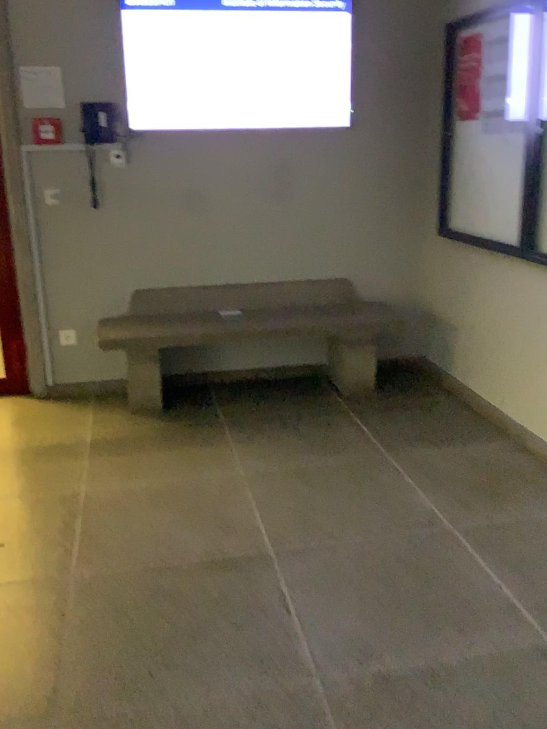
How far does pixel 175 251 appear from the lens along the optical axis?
14.3ft

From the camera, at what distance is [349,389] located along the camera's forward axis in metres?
4.35

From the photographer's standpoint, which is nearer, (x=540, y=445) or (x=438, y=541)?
(x=438, y=541)

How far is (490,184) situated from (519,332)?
0.76 metres

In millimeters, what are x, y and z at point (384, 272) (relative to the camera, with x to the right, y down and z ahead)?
(685, -569, 4626)

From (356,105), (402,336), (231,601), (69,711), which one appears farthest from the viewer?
(402,336)

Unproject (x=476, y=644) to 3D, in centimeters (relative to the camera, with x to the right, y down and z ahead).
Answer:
(59, 81, 220)

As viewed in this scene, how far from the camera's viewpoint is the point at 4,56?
153 inches

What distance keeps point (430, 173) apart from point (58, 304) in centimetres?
231

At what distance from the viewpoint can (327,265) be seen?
4541 millimetres

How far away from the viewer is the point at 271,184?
4339 mm

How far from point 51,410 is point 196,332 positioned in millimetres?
941

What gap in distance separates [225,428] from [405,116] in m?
2.12

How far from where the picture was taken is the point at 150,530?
9.47ft

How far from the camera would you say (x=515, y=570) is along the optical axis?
8.38 feet

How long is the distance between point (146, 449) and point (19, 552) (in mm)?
984

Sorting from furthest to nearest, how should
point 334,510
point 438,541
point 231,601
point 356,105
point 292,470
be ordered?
1. point 356,105
2. point 292,470
3. point 334,510
4. point 438,541
5. point 231,601

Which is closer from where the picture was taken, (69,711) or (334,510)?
(69,711)

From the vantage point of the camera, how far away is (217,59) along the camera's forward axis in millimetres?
4020

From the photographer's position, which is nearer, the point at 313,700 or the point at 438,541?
the point at 313,700

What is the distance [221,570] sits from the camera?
8.59 ft

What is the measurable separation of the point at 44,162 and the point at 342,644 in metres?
3.04

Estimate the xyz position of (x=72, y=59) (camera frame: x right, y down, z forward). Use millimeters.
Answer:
(-1067, -1620, 3954)
